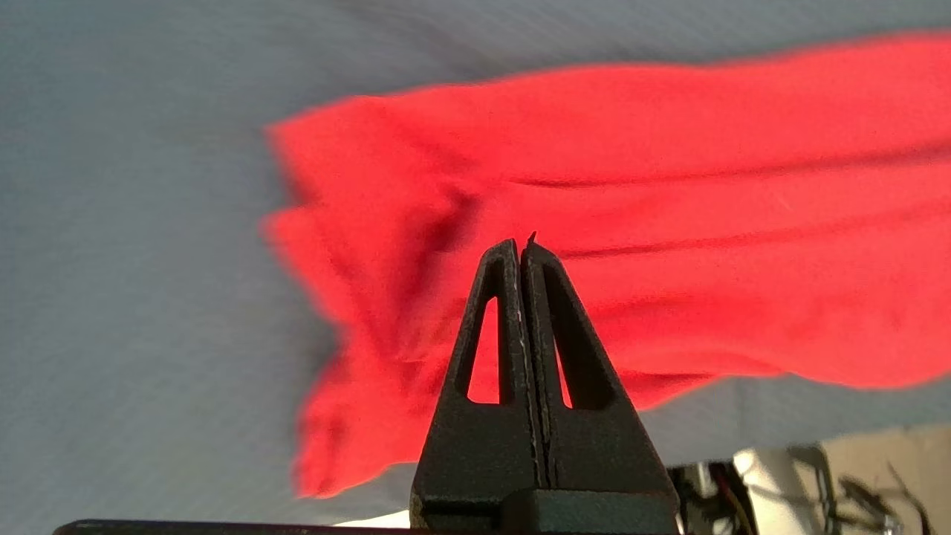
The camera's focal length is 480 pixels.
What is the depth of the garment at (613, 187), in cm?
22.1
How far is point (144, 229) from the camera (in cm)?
19.1
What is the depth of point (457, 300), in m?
0.204
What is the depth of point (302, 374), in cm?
20.8
